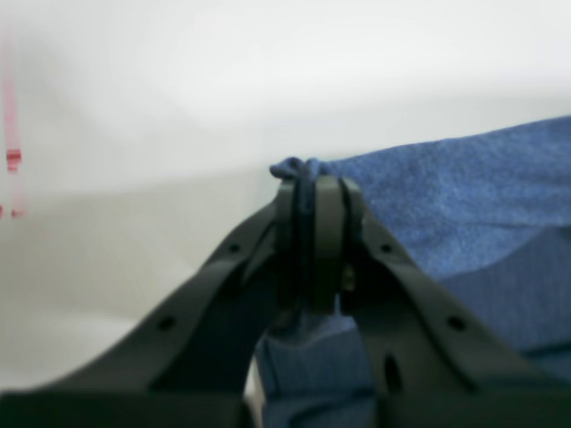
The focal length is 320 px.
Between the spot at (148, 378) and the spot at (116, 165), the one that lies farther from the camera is the spot at (116, 165).
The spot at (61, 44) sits 23.5 centimeters from the camera.
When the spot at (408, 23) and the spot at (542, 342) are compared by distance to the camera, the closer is the spot at (542, 342).
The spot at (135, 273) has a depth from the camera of 21.7 centimeters.
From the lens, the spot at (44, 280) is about 22.2 centimeters away.
